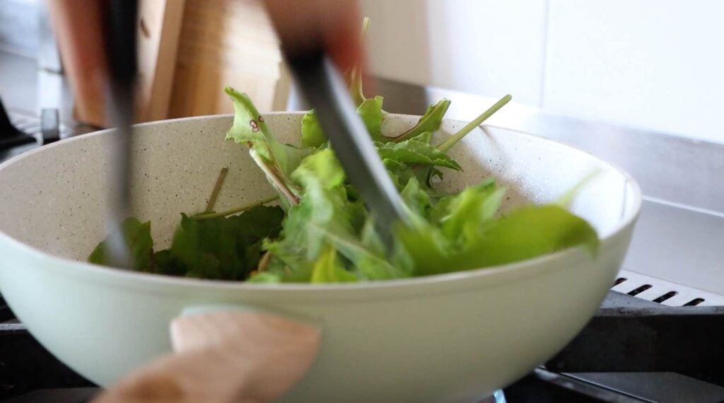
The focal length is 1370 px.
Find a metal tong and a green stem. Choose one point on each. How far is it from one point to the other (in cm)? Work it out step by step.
Metal tong: at (348, 136), depth ≈ 53.5 cm
Green stem: at (235, 209), depth ≈ 72.6 cm
Difference across the image ≈ 6.8 cm
Depth difference = 72.6 - 53.5 = 19.1 cm
Total distance = √(difference across the image² + depth difference²) = √(6.8² + 19.1²) = 20.3 cm
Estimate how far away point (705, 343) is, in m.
0.702
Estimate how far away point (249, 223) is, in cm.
71.9
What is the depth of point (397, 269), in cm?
54.6
